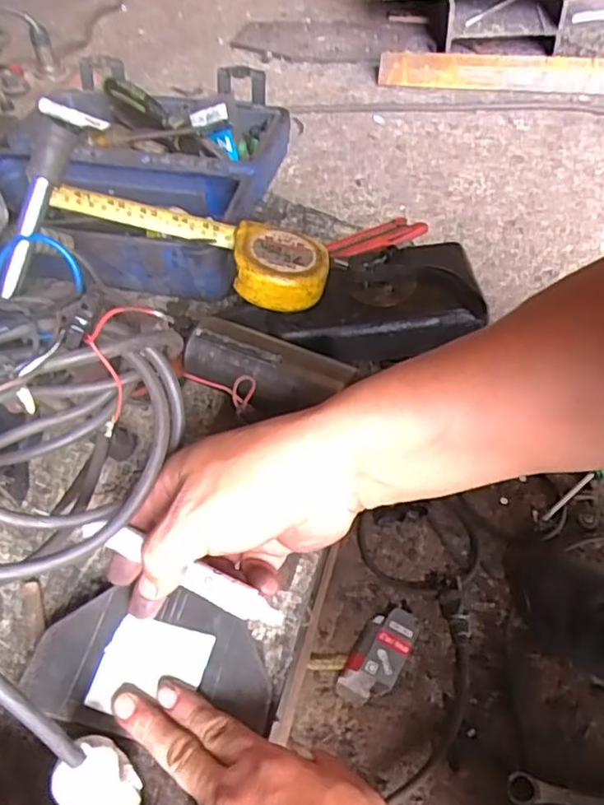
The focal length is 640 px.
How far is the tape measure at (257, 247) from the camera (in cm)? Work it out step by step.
Edges: (49, 198), (326, 286)
Real size ≈ 23.2 cm
Apparent size = sqrt((326 - 49)^2 + (286 - 198)^2) = 291 px
Depth = focal length * real size / apparent size = 640 * 23.2 / 291 = 51.0 cm
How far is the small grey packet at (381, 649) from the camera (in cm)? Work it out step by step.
Edges: (402, 609), (355, 703)
Real size ≈ 11.4 cm
Apparent size = sqrt((402 - 355)^2 + (703 - 609)^2) = 105 px
Depth = focal length * real size / apparent size = 640 * 11.4 / 105 = 69.5 cm
